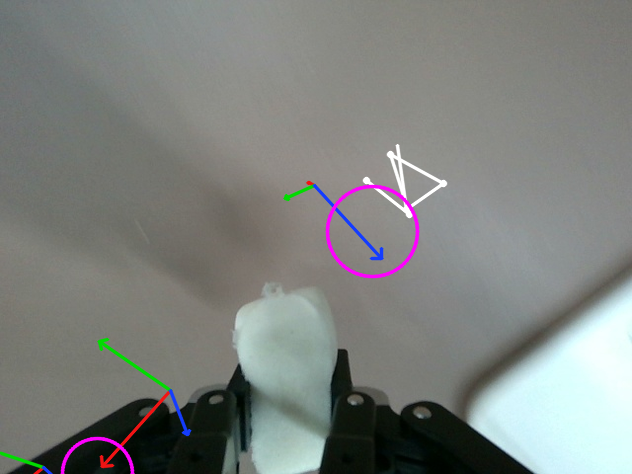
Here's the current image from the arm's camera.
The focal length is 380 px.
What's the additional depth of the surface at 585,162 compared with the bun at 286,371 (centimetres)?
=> 8.1
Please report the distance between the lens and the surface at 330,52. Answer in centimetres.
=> 19.1
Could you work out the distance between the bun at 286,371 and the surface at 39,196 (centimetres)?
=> 16.5
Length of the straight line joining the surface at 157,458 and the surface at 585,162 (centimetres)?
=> 25.0
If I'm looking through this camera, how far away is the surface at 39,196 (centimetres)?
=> 20.0
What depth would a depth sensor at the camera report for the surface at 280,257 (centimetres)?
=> 22.0
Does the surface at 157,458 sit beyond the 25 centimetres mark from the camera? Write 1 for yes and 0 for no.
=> 0
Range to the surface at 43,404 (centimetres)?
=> 23.7
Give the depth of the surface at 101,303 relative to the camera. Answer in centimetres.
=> 22.0
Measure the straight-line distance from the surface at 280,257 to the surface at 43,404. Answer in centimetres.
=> 17.7
